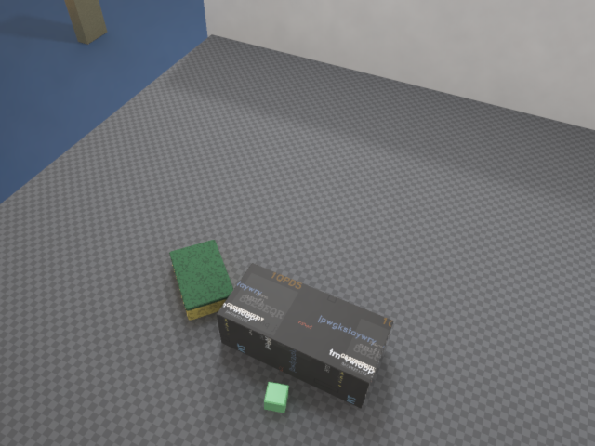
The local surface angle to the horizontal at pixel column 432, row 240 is 0 degrees.
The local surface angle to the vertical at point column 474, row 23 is 0 degrees.
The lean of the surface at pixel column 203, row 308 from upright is 2 degrees.
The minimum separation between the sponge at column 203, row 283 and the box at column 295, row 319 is 12 millimeters.
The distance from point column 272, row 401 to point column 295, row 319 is 94 millimeters.
